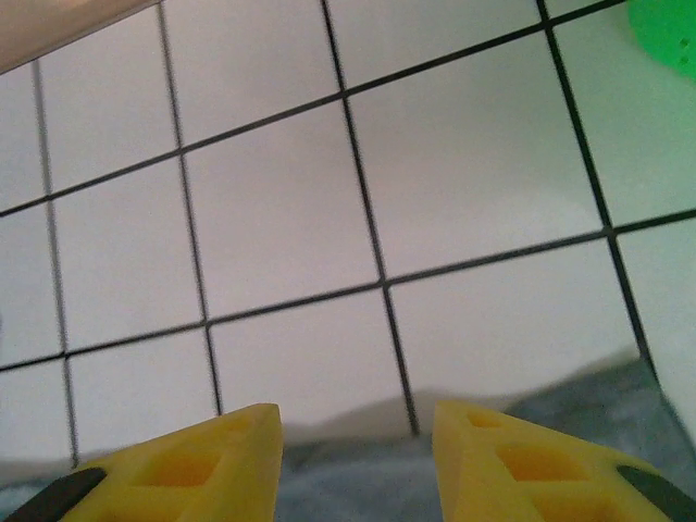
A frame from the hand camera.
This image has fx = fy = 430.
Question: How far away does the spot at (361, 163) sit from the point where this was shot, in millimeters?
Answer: Approximately 214 mm.

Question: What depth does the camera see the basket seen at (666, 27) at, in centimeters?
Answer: Approximately 16.7 cm.

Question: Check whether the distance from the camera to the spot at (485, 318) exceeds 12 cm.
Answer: Yes.

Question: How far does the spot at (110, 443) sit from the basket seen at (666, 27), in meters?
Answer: Approximately 0.331 m.

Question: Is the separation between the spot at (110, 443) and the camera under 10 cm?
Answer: No.

